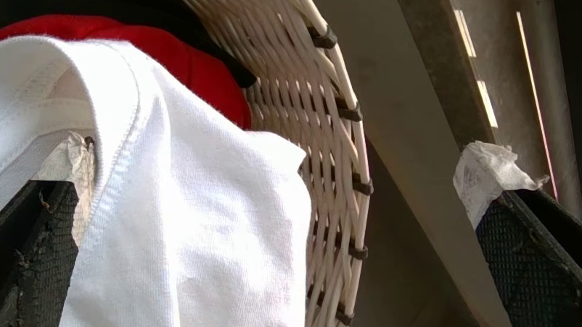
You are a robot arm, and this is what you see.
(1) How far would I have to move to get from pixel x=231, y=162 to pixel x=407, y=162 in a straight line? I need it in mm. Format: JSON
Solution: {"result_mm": 536}
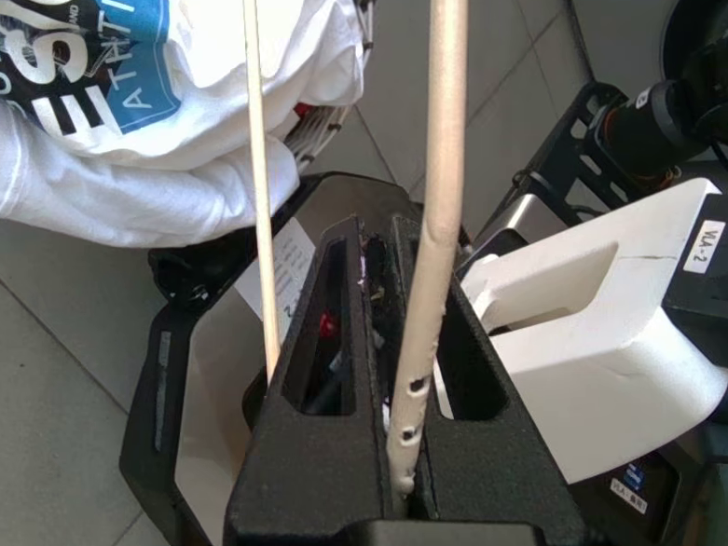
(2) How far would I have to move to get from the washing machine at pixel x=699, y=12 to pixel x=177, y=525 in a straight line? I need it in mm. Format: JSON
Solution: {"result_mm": 1373}
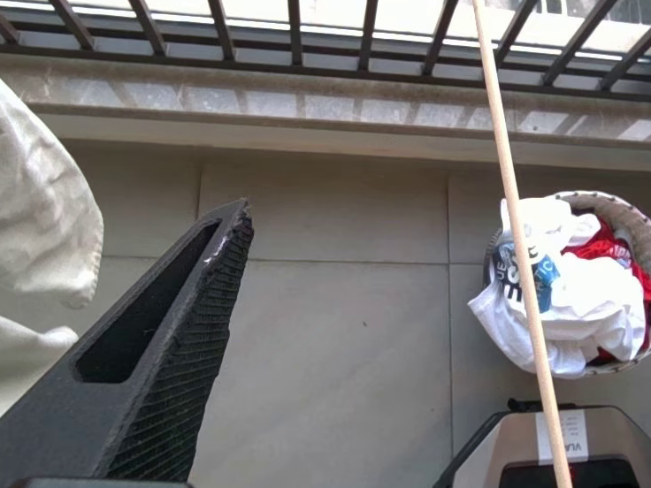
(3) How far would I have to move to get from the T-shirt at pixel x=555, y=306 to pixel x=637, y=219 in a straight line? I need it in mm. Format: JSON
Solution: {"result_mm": 285}
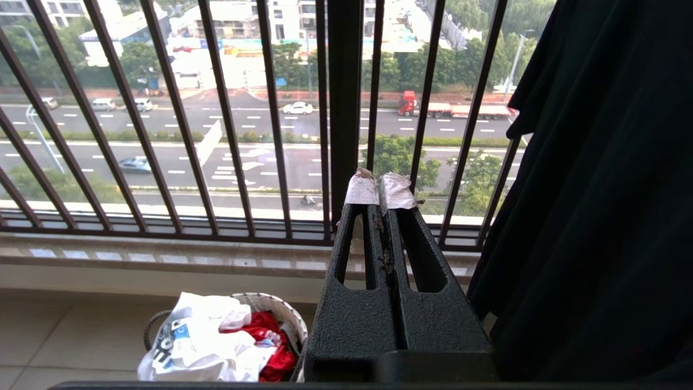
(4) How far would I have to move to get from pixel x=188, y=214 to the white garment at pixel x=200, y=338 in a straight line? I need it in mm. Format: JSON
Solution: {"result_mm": 537}
